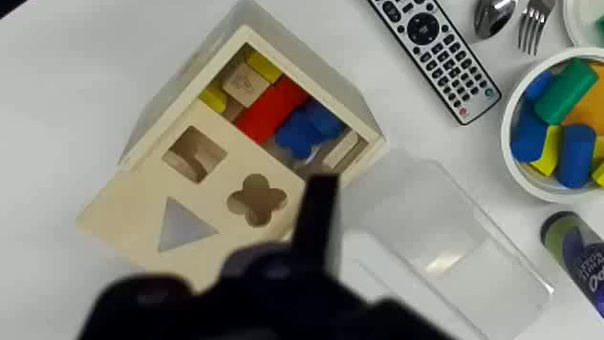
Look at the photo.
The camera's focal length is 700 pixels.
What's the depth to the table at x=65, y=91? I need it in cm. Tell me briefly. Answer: Relative to the camera, the table at x=65, y=91 sits at a depth of 65.5 centimetres.
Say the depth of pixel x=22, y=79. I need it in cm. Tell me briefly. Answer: Seen from the camera, pixel x=22, y=79 lies at a depth of 65.0 centimetres.
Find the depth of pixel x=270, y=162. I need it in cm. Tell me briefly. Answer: Pixel x=270, y=162 lies at roughly 56.2 centimetres from the camera.
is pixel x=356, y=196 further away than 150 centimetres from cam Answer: Nope
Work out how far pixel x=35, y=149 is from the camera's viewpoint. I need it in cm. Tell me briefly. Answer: The depth of pixel x=35, y=149 is 67.4 centimetres.
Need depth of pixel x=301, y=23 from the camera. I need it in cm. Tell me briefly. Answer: The camera is separated from pixel x=301, y=23 by 64.4 centimetres.
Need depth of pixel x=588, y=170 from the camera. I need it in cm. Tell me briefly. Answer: From where the picture was taken, pixel x=588, y=170 is about 64.6 centimetres away.
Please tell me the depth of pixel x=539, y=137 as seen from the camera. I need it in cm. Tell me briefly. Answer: The estimated depth of pixel x=539, y=137 from the camera is 63.1 centimetres.
